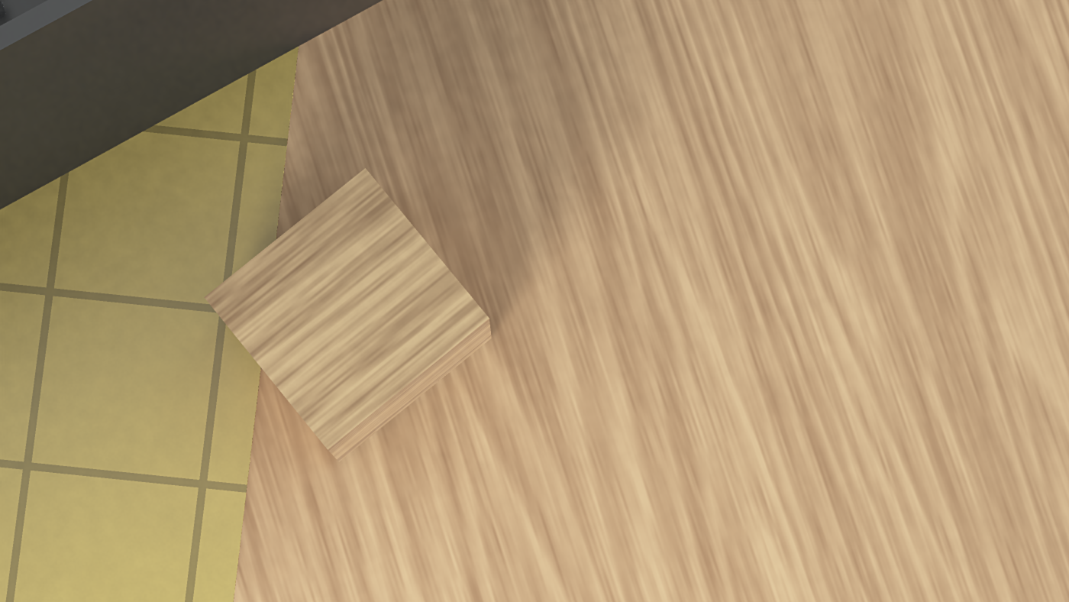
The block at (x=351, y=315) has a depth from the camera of 24.9 in.
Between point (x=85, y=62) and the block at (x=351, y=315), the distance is 3.5 in.
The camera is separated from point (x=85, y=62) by 23.5 in.
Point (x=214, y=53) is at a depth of 25.4 in.
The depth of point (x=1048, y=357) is 26.4 in.
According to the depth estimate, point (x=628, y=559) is 26.1 in from the camera.
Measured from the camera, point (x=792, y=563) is 26.1 in away.
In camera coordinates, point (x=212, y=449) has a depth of 26.2 in.
